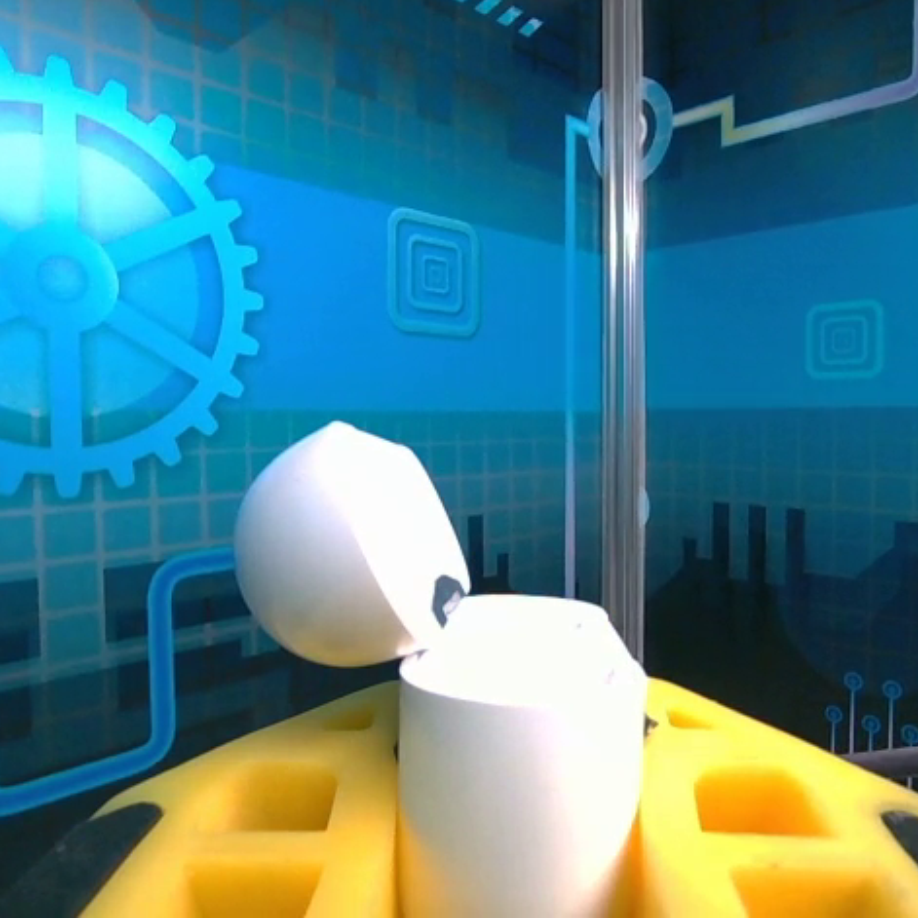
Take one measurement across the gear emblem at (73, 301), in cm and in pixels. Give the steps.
Actual span ~ 28.0 cm
Edges: (73, 80), (73, 496)
Span in pixels = 496 - 80 = 416 px
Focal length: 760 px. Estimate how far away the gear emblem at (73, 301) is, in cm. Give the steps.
Distance from the camera = focal length * actual span / span in pixels = 760 * 28.0 / 416 = 51.2 cm
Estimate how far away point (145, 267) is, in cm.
54.3
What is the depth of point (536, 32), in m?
0.831
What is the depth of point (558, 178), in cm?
86.3
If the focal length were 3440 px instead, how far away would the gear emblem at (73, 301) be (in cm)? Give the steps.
Distance from the camera = focal length * actual span / span in pixels = 3440 * 28.0 / 416 = 231.5 cm
